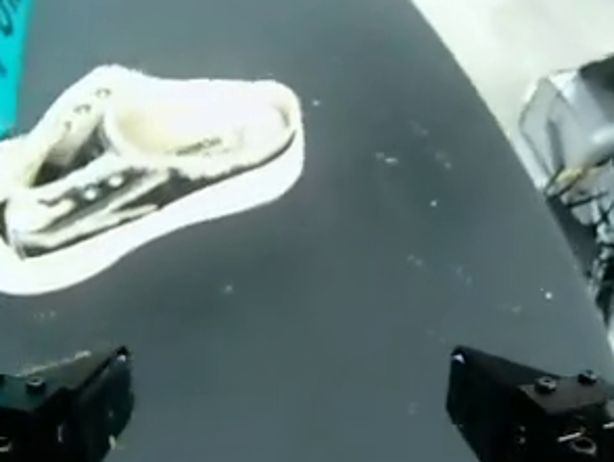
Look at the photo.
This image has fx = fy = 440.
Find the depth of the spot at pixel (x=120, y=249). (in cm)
28.4
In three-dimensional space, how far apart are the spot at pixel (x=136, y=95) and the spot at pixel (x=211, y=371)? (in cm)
17.5
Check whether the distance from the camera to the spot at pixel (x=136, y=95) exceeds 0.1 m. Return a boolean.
True
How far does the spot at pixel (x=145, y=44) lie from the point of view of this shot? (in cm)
37.6
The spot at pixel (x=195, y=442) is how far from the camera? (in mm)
238
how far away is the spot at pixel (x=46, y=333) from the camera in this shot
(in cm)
26.7
